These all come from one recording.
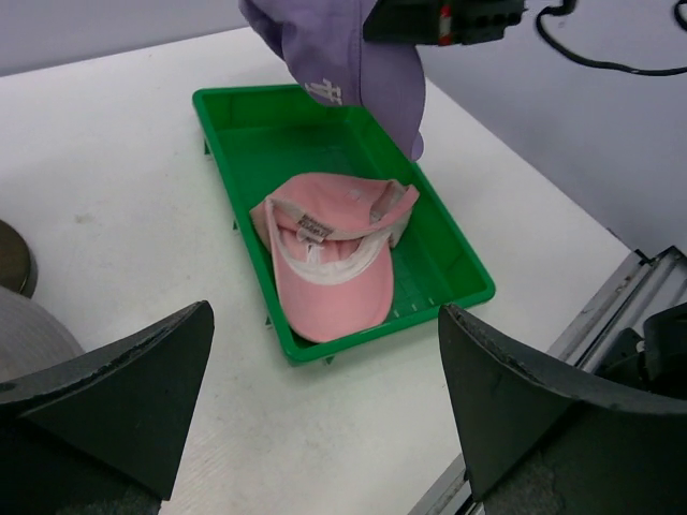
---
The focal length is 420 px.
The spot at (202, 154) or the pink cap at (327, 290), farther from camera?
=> the spot at (202, 154)
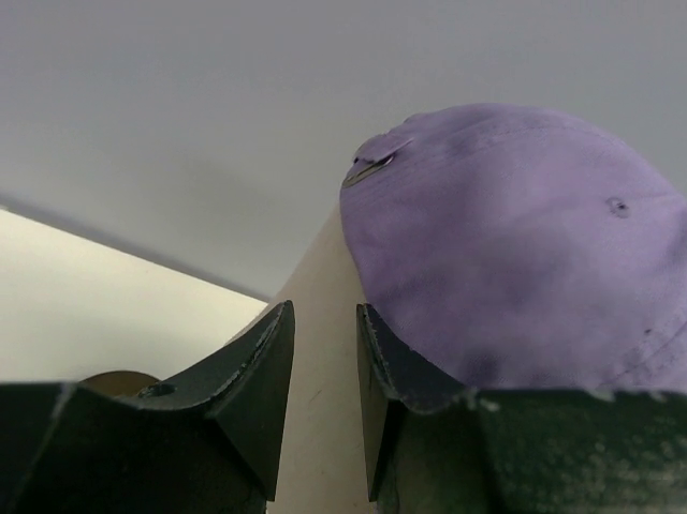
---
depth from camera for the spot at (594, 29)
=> 12.7 inches
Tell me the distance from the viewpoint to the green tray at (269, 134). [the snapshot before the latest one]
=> 23.4 inches
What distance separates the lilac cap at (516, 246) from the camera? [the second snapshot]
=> 5.1 inches
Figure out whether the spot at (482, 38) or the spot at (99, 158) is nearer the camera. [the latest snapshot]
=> the spot at (482, 38)
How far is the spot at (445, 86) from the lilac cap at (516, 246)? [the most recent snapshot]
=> 10.8 inches
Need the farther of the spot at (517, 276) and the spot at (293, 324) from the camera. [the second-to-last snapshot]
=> the spot at (517, 276)
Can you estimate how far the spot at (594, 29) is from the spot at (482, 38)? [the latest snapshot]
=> 3.4 inches
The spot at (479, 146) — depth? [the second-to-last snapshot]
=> 27.5 inches
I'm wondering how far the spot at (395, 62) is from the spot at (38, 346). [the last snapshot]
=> 15.5 inches
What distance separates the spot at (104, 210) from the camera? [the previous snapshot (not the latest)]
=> 18.4 inches
